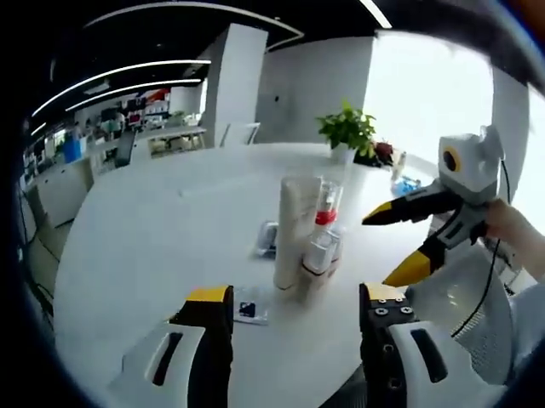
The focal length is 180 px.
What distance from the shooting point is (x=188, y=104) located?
4.162m

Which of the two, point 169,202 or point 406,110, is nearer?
point 169,202

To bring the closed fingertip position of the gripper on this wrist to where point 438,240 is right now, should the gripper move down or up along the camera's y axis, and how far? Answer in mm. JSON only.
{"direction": "up", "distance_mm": 21}

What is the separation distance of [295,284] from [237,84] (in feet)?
9.191

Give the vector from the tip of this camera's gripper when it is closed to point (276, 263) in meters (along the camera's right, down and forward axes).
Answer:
(-0.015, 0.015, 0.087)

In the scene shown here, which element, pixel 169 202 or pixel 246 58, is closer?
pixel 169 202

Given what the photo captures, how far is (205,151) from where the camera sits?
935 millimetres

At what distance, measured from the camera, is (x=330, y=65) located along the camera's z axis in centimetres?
196.3

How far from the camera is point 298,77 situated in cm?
234.4

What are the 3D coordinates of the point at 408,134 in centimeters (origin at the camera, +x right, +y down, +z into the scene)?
(140.9, -89.5, 170.0)

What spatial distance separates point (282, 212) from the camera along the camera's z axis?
0.549 ft

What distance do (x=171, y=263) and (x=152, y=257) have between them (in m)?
0.047

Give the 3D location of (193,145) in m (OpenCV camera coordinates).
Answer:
(-2.057, -1.344, 3.255)

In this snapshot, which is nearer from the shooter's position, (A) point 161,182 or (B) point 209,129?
(A) point 161,182

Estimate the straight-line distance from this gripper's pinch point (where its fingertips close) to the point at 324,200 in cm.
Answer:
11.7

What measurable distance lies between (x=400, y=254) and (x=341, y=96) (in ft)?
7.995

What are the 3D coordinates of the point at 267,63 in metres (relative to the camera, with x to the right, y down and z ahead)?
(-0.435, -2.743, 2.550)

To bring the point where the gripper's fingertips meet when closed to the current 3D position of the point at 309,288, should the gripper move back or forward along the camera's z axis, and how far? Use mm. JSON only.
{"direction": "forward", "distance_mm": 86}

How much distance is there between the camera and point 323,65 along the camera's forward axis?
79.89 inches

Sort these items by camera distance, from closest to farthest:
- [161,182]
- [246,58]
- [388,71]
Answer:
1. [161,182]
2. [388,71]
3. [246,58]

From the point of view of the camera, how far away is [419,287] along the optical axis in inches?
9.78

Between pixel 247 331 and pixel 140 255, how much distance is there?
10.02 inches

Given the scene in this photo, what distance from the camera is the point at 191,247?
30.4 centimetres

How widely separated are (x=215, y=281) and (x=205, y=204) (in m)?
0.255

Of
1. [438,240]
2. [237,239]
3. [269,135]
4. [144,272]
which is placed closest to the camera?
[438,240]

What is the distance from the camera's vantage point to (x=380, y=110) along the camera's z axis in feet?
6.002

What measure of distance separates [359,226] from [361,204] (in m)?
0.143
